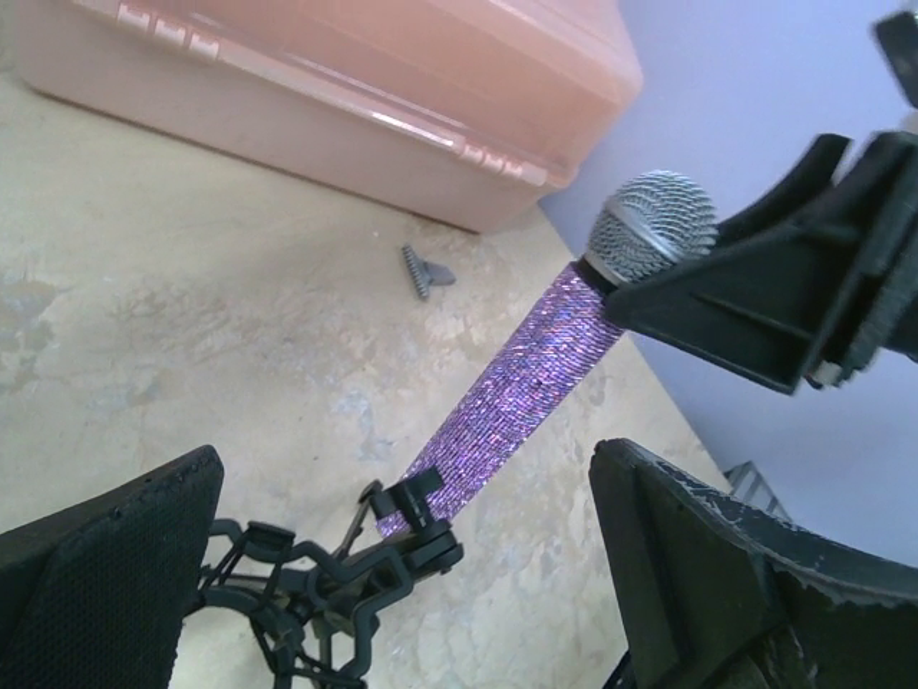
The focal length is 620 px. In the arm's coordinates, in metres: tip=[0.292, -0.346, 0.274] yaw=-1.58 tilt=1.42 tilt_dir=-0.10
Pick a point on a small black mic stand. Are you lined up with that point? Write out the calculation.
Small black mic stand: pixel (311, 589)
Where the gripper would land if lowered straight down: (289, 540)
Offset right in the picture ≈ 0.010 m
Offset up in the picture ≈ -0.014 m
Picture right, in the arm's axes = (cos(yaw), sin(yaw)) = (cos(-1.58), sin(-1.58)) = (-0.009, -1.000)
Picture up, in the arm's axes = (-sin(yaw), cos(yaw)) = (1.000, -0.009)
Move = offset right × picture right + offset up × picture up = 0.010 × (-0.009, -1.000) + (-0.014) × (1.000, -0.009) = (-0.014, -0.010) m
Target = tip + move = (0.292, -0.346) + (-0.014, -0.010) = (0.278, -0.356) m
Distance to move = √((-0.014)² + (-0.010)²) = 0.017 m
Lined up (within 0.02 m)? 0.017 < 0.02, so yes
